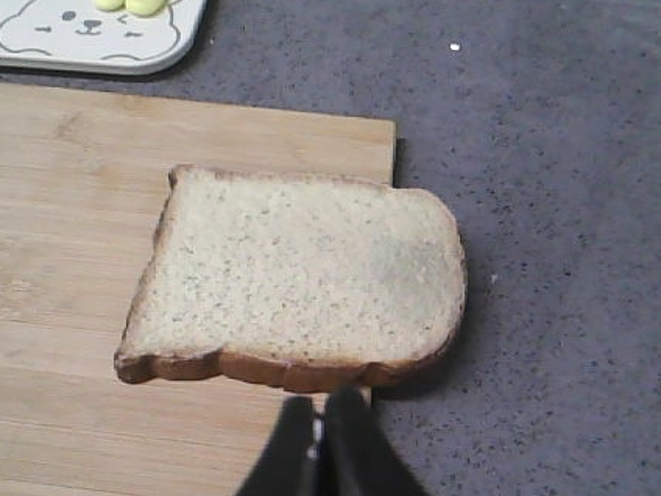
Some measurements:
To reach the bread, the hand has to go left.
